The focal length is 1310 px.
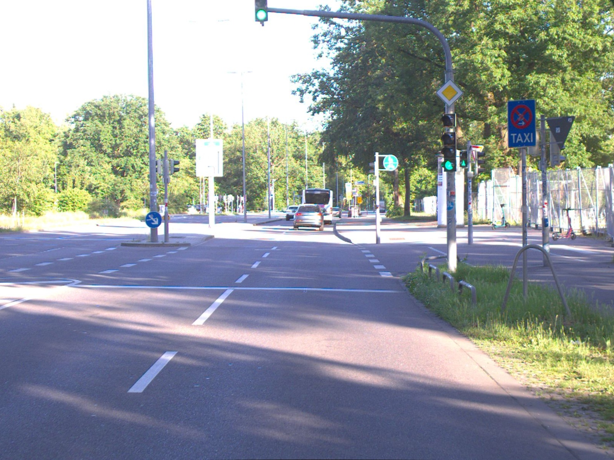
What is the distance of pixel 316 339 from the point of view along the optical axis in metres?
14.9

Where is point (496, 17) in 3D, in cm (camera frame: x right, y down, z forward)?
(1065, -1184, 7374)

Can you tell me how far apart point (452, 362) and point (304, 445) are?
4789mm

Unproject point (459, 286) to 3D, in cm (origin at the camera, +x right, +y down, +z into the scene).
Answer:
(247, 91, 2128)

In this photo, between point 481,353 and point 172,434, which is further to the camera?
point 481,353

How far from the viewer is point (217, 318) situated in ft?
57.2

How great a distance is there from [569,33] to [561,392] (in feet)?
204

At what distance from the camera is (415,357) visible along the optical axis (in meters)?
13.5

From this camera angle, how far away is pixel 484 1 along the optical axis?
7414 centimetres

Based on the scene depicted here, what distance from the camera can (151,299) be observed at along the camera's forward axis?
66.7 ft

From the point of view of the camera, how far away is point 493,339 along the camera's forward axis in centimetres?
1501

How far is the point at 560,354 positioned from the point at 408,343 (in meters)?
1.97

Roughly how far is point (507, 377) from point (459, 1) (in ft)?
206

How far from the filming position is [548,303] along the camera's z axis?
1664 centimetres

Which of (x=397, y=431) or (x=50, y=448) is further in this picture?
(x=397, y=431)

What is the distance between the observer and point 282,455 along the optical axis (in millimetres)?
8093

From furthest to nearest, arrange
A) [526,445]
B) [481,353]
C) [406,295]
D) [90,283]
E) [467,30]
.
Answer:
1. [467,30]
2. [90,283]
3. [406,295]
4. [481,353]
5. [526,445]

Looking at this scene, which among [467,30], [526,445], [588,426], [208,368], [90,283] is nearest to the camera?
[526,445]

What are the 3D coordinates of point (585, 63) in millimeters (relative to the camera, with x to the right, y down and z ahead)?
(16476, -9821, 77695)

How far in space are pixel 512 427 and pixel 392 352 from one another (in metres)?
4.53

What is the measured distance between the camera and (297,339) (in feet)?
48.8

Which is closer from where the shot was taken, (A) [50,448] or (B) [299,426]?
(A) [50,448]

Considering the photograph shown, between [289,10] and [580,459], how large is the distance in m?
20.0
